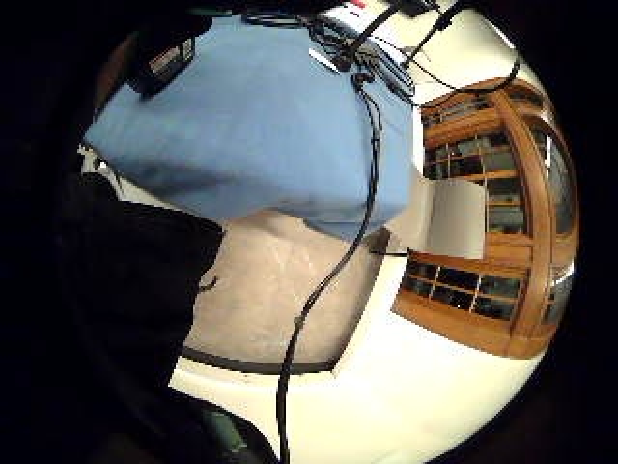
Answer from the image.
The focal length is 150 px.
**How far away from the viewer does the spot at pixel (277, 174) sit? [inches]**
Somewhere near 5.4 inches.

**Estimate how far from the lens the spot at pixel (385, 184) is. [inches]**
About 7.5 inches from the camera.

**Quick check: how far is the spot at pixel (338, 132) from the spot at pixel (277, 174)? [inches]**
roughly 3.7 inches

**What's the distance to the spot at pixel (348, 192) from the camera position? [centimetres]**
I'd estimate 16.9 centimetres.

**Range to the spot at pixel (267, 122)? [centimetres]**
About 12.8 centimetres from the camera.

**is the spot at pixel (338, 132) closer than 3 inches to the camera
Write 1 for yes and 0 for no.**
0

